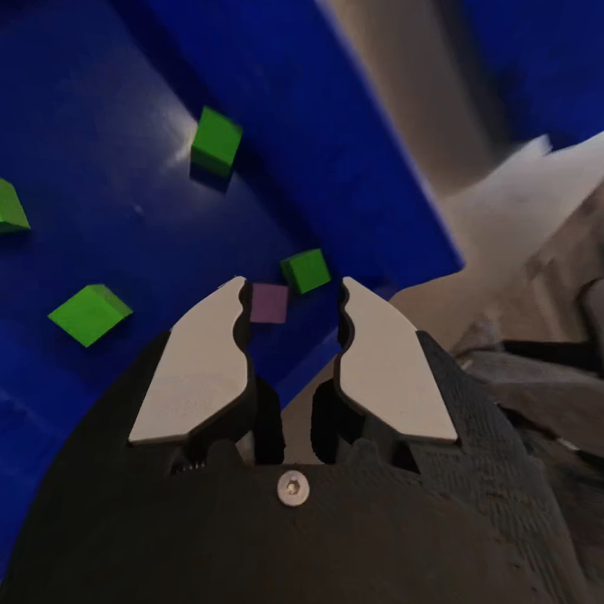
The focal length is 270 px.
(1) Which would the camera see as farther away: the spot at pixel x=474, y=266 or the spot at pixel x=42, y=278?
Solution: the spot at pixel x=474, y=266
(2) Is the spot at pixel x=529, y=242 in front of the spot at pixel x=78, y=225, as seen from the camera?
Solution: no
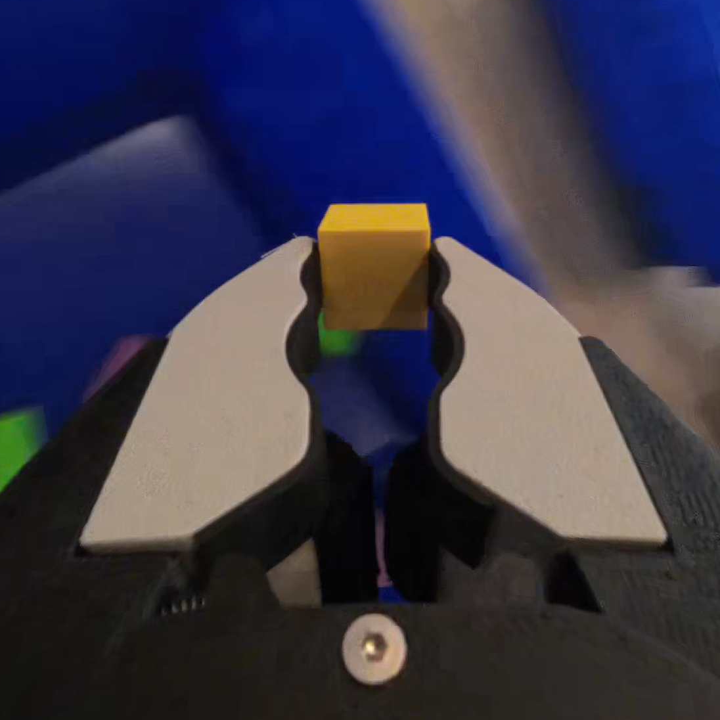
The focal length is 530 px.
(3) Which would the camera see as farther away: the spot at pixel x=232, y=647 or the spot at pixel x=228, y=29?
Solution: the spot at pixel x=228, y=29
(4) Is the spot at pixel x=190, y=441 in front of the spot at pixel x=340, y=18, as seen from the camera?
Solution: yes
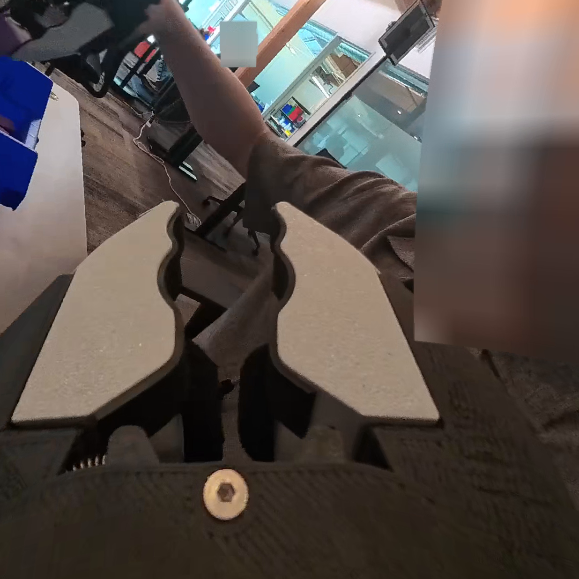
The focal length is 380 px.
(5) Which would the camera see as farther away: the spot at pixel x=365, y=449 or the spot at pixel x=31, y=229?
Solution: the spot at pixel x=31, y=229
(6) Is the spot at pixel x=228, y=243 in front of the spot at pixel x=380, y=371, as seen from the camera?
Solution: no
